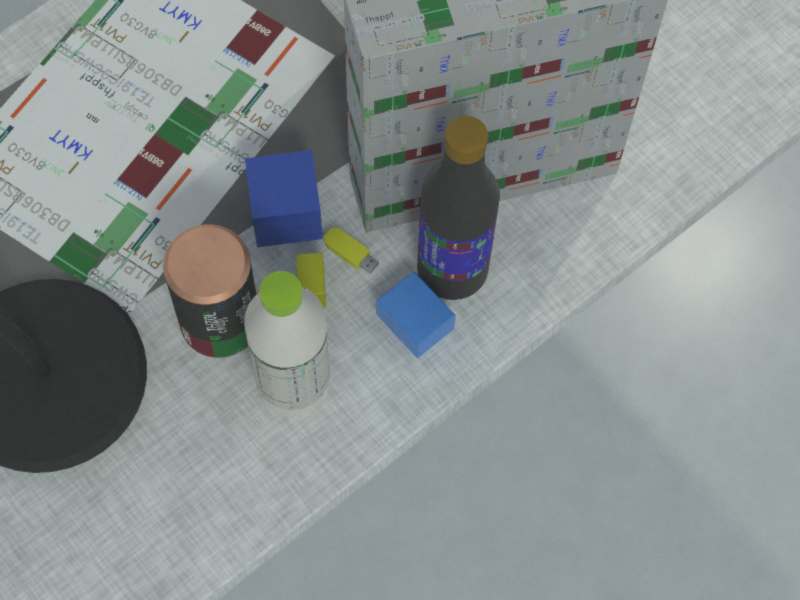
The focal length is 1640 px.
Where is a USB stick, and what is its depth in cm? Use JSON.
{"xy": [349, 250], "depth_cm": 136.3}
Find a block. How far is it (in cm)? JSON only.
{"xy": [415, 314], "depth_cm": 131.9}
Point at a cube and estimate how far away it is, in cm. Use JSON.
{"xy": [284, 198], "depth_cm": 133.0}
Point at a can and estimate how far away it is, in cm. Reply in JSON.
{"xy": [210, 288], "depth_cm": 122.7}
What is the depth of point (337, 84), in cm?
143.5
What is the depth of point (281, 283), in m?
1.159
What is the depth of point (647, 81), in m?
1.441
